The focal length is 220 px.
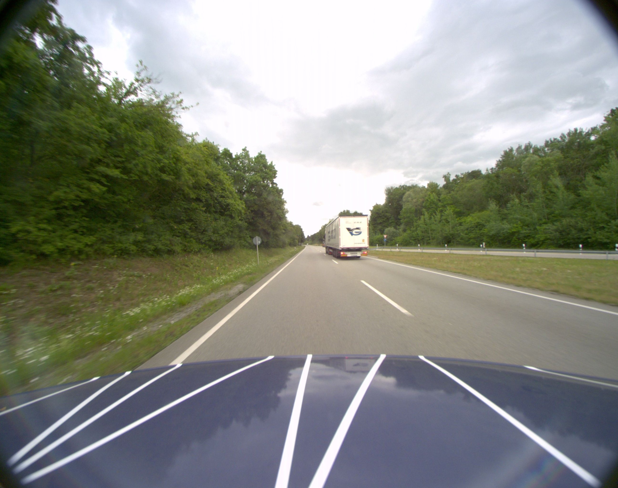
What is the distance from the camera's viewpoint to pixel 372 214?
16884 millimetres

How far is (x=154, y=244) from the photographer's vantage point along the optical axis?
10.2 metres

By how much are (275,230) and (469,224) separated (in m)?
39.5

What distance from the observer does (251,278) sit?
11308 millimetres

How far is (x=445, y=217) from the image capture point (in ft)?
165

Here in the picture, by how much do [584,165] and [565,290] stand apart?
171ft

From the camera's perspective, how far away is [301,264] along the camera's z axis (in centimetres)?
1782

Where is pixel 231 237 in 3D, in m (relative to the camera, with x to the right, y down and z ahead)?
(-6.83, -0.77, 18.85)

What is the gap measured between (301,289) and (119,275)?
648 centimetres

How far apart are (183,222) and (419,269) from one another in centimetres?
1609

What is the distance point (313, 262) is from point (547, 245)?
3556 cm

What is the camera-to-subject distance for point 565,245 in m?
29.9

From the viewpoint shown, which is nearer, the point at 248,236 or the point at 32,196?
the point at 32,196

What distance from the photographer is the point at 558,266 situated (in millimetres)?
15070

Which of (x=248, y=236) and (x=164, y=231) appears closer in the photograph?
(x=164, y=231)

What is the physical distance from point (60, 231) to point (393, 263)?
1721 cm

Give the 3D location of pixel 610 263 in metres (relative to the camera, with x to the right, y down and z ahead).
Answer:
(21.42, 1.25, 15.48)

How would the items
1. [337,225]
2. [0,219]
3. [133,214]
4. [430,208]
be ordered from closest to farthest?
[0,219]
[133,214]
[337,225]
[430,208]

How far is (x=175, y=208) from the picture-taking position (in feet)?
42.6

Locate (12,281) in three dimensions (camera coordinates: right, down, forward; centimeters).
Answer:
(-730, 86, 531)

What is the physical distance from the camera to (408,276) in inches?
397

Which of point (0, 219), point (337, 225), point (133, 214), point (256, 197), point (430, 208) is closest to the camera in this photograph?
point (0, 219)

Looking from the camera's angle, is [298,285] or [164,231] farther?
[164,231]
